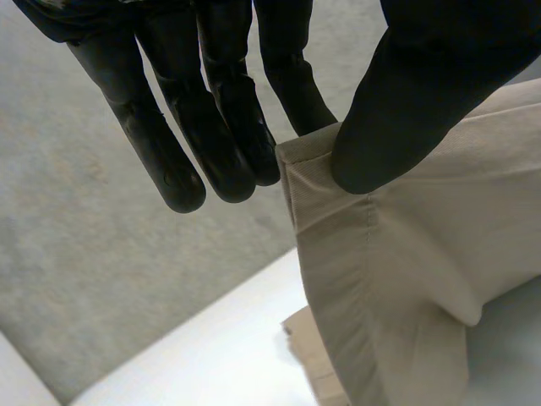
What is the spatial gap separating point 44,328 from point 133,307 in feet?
0.582

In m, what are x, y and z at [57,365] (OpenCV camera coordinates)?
(-0.461, 0.346, 0.710)

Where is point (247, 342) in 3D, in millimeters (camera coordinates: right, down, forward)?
(-42, 242, 583)

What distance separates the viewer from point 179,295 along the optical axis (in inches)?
31.25

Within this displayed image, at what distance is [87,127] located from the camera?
711 millimetres

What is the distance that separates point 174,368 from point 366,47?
94.7cm

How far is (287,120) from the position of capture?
2.858 ft

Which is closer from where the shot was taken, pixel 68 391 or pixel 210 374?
pixel 210 374

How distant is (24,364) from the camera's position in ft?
2.208

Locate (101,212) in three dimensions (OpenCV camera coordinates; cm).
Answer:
(-37.5, 1.5, 72.7)

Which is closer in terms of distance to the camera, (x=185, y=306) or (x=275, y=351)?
(x=275, y=351)

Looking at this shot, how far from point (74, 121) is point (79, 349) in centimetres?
49.8

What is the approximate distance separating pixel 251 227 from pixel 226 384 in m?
0.409

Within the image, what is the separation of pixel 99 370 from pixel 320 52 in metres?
0.960

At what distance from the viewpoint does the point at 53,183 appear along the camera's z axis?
0.693m

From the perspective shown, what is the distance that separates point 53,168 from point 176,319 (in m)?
0.431

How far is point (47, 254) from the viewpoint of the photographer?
0.694m

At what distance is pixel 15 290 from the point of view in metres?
0.677

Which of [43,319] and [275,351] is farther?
[43,319]

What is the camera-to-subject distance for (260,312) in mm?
661

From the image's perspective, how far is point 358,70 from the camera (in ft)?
3.094
